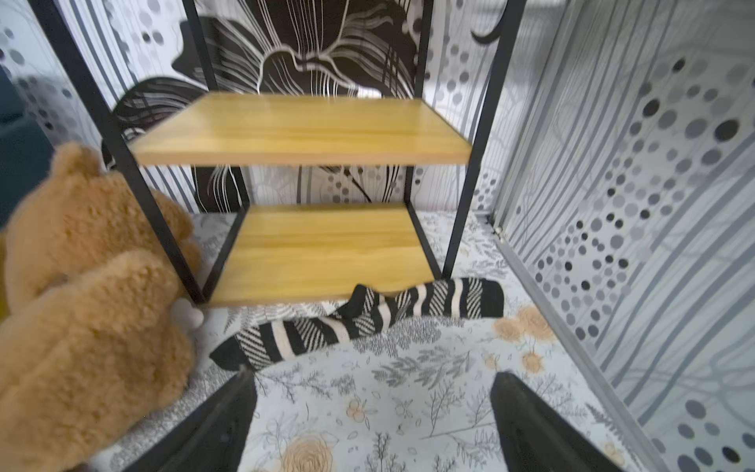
> Give me the side offset to the shelf rack near (302,131), measured from the fingertips. A rough figure will do. Don't use digits.
Three inches to the left.
> Is the separation between the striped sock near (368,319) and the tool tip below 20 inches? Yes or no?
Yes.
> Would moving the gripper 19 inches in its pointing direction leave it still before the shelf rack near (302,131)? Yes or no?
No.
> I'd like to know the vertical offset, gripper frame, from my fingers' line to the shelf rack near (302,131). A rough figure will do. Don't use digits.
Two inches up.
